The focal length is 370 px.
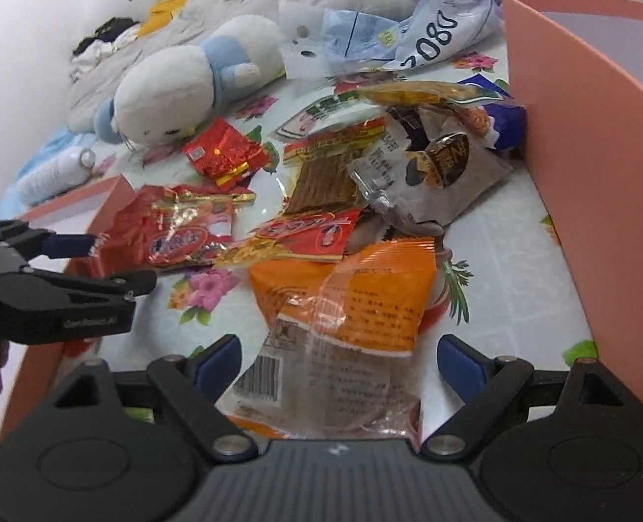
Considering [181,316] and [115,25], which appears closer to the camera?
[181,316]

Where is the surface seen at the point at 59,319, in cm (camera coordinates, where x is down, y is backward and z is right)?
(3.0, -14.8, -13.3)

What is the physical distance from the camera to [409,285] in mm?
157

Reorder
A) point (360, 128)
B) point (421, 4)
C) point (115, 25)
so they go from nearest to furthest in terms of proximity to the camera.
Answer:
point (360, 128), point (421, 4), point (115, 25)

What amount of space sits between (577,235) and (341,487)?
17.0cm

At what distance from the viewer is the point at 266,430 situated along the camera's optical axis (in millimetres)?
151

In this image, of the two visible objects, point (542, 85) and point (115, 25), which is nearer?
point (542, 85)

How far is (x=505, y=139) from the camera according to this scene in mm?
210

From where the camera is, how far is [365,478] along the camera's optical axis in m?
0.048

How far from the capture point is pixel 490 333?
0.537 ft

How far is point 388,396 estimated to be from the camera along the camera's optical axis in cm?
14.3

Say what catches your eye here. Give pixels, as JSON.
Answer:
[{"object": "orange-and-clear plastic snack packet", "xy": [344, 323]}]

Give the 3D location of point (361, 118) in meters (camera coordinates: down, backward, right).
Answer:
(-0.108, -0.260, 0.030)

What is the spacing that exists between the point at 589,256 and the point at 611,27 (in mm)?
189

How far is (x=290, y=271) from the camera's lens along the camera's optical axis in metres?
0.177

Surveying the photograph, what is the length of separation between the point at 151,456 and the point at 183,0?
1809 millimetres

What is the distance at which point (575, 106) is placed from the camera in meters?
0.123

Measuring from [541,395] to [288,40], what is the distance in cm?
43.6
